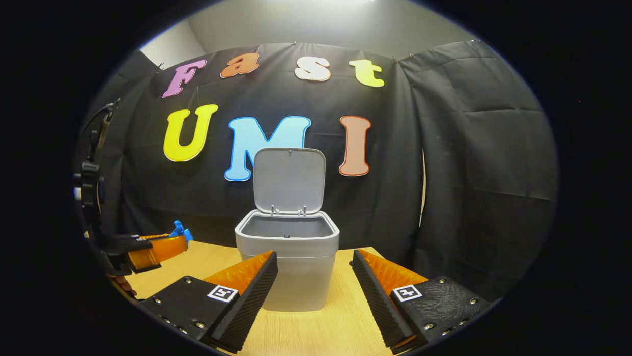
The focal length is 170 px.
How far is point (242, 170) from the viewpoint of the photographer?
0.590 meters

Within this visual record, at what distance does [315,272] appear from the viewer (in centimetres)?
23.7

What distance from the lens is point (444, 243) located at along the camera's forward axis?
49.0cm

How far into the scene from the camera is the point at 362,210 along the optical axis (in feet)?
2.411

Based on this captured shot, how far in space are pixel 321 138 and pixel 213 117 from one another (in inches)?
19.69

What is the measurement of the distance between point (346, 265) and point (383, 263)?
0.519 m

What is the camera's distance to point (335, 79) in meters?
0.662

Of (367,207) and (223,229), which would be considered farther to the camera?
(367,207)

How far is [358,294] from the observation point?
33.1 centimetres

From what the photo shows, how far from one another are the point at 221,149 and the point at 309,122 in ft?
1.280

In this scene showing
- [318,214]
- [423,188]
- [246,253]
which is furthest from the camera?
[423,188]

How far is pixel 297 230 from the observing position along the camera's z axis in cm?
44.4

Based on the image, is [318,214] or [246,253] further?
[318,214]

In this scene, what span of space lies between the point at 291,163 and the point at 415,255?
0.787 metres

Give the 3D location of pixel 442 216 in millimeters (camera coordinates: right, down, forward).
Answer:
(559, 186, 530)

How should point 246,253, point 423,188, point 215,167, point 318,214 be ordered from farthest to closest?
point 423,188 > point 215,167 > point 318,214 > point 246,253

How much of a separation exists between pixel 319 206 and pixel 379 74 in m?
0.885

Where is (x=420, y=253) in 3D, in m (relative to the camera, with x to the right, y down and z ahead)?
(0.528, 0.424, 0.598)

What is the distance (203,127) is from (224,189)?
329mm

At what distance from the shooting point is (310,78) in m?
0.647

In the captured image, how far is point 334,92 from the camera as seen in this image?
2.164 ft

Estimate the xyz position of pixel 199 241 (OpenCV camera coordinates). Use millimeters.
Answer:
(-573, 343, 579)

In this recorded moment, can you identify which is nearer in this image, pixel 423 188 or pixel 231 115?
pixel 231 115
